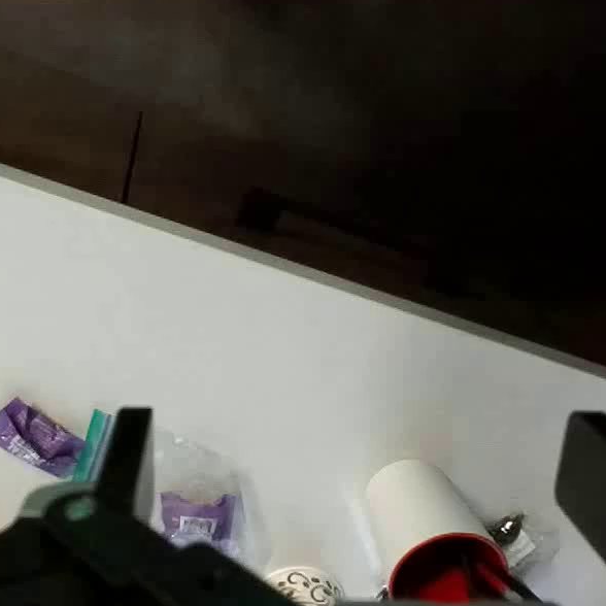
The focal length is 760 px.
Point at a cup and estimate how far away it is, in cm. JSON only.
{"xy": [417, 545], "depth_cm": 55.1}
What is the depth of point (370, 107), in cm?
143.1
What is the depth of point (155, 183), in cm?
146.8
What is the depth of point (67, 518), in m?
0.112
